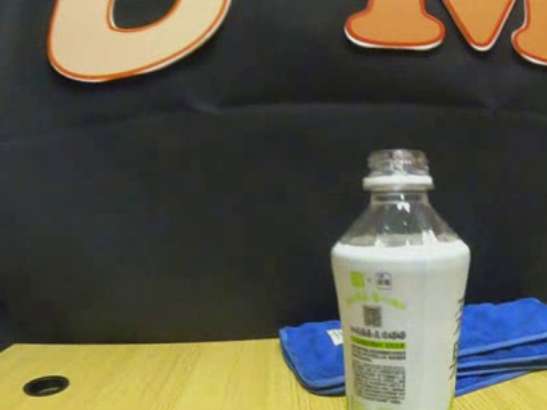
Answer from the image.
What's the depth to pixel (201,373)?
A: 35 in
B: 16 in
C: 75 in
Answer: B
What's the depth to the folded blue towel near (483,342)?
A: 7 in
B: 14 in
Answer: B
What's the depth to pixel (442,345)?
A: 6 in
B: 8 in
Answer: A
What's the depth to pixel (407,72)?
A: 7 in
B: 11 in
C: 18 in
D: 31 in
Answer: C
What's the depth to pixel (301,44)?
A: 13 in
B: 9 in
C: 19 in
Answer: C
